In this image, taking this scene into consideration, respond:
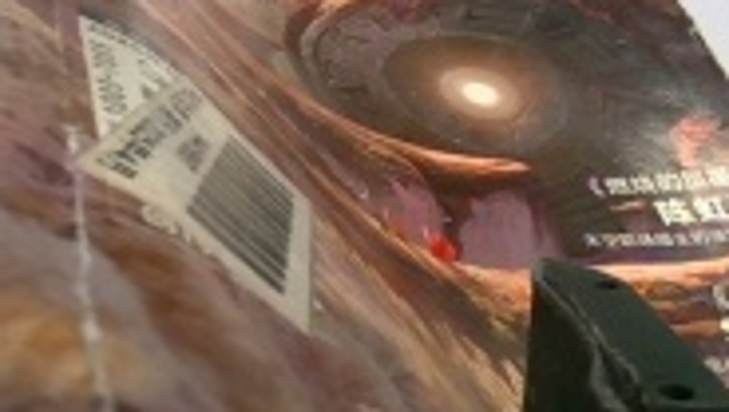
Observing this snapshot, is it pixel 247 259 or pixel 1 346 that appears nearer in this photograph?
pixel 1 346

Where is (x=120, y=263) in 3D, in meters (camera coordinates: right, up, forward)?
(-0.020, -0.005, 0.071)

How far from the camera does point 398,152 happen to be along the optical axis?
0.191 metres

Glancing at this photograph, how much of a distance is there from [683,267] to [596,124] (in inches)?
1.78

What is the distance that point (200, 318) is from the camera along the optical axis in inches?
2.90

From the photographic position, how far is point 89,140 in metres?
0.085

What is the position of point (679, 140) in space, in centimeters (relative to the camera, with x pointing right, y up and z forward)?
(7.5, 1.5, 21.0)

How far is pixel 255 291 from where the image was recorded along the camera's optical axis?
0.088 meters

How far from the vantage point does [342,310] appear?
10.5 cm

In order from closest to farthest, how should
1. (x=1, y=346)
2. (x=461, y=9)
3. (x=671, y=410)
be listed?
(x=1, y=346) → (x=671, y=410) → (x=461, y=9)

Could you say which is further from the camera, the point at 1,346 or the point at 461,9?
the point at 461,9

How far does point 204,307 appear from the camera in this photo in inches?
2.97

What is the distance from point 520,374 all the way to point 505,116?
0.078 m

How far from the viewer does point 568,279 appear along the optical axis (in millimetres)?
101

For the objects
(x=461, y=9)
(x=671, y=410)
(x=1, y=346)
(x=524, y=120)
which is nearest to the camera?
(x=1, y=346)

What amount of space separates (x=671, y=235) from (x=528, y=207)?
31 mm

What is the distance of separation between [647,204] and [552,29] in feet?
0.213

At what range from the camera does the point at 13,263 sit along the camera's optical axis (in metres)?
0.061

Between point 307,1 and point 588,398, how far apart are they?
0.532 feet

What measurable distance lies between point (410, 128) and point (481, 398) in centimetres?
8.4

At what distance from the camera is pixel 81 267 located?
0.217 feet

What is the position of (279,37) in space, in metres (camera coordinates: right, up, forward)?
(-0.021, 0.041, 0.213)
